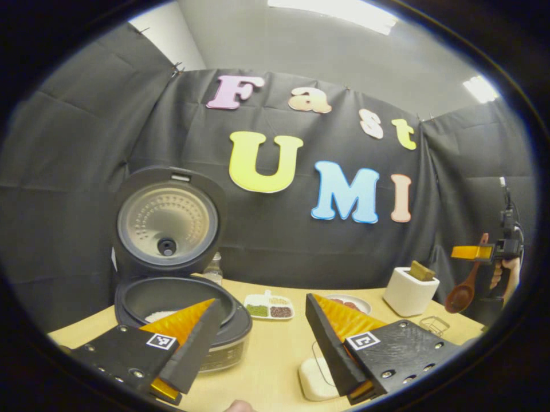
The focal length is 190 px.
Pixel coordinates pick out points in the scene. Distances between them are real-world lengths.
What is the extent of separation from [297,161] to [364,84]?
2.600 ft

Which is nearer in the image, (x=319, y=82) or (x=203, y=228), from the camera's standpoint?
(x=203, y=228)

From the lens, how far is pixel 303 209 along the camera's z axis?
812 mm

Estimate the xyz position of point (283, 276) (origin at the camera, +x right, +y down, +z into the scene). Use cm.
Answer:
(4.5, 39.7, 84.5)

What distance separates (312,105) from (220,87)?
20.13 inches

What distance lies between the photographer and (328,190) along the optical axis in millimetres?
813

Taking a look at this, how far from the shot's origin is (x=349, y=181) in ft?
2.692

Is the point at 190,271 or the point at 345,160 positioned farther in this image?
the point at 345,160

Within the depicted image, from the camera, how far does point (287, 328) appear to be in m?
0.426

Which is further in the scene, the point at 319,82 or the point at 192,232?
the point at 319,82

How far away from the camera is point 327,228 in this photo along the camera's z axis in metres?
0.815

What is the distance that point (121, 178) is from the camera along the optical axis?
2.205 feet

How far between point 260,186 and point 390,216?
664 millimetres

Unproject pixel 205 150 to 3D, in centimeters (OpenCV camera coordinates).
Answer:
(-33.1, -30.5, 80.1)

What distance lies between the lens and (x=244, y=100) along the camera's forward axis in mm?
799

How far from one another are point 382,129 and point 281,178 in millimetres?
647

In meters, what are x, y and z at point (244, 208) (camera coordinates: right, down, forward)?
(-0.136, 0.010, 0.818)

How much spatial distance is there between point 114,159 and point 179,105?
1.595 ft

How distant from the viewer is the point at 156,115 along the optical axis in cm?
74.4

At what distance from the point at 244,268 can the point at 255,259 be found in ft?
0.269

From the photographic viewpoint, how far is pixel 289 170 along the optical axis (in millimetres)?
794
